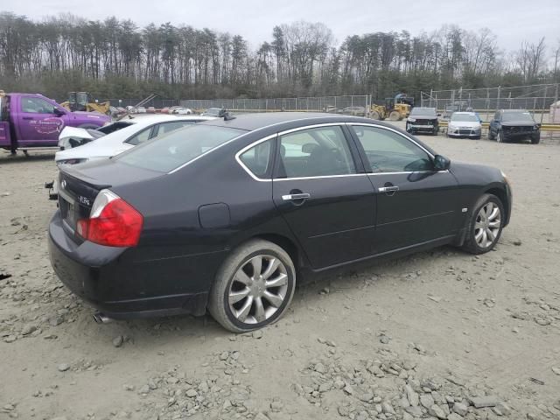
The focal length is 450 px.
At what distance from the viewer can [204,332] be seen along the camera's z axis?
335 cm

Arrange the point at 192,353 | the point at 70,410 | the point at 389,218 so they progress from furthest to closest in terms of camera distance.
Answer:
the point at 389,218
the point at 192,353
the point at 70,410

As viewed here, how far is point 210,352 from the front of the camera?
310cm

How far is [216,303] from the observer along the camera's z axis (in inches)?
123

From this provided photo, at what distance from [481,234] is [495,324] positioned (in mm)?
1664

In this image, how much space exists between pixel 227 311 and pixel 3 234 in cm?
412

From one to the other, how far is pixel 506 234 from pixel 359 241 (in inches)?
120

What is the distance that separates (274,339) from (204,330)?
0.54m

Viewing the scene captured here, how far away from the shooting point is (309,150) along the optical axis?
12.3ft

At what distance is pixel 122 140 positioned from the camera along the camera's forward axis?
664 centimetres

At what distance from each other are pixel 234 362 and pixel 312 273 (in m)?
0.99

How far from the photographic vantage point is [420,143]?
4461 mm

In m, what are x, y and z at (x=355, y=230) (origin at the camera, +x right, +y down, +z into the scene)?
(0.63, 0.17, 3.79)

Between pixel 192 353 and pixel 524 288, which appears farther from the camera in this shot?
pixel 524 288

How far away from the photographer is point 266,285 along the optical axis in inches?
132

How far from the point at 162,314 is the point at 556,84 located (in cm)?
2790

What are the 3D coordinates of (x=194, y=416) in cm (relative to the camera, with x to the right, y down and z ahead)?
(-47, 114, 250)

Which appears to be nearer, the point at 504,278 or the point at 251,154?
the point at 251,154

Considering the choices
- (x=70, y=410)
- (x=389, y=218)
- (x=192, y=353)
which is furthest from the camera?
(x=389, y=218)

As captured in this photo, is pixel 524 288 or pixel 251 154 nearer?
pixel 251 154

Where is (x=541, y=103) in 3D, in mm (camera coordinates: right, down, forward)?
(15756, -6413, 27438)

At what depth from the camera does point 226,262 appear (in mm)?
3125

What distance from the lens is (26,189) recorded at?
28.8ft
